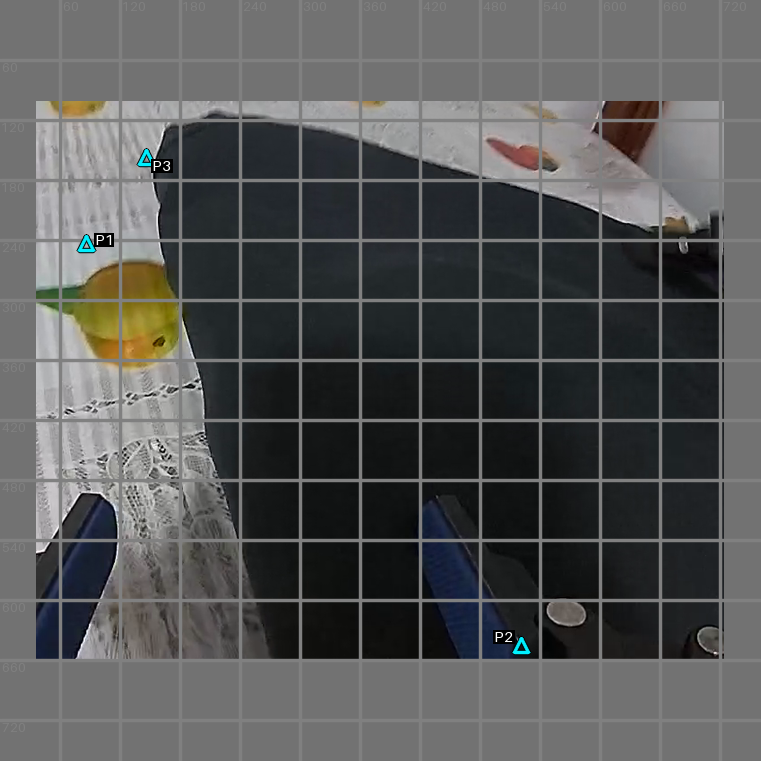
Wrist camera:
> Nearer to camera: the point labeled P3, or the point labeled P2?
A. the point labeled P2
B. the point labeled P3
A. the point labeled P2
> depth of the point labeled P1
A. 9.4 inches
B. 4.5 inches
A. 9.4 inches
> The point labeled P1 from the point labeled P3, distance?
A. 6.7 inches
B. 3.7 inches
B. 3.7 inches
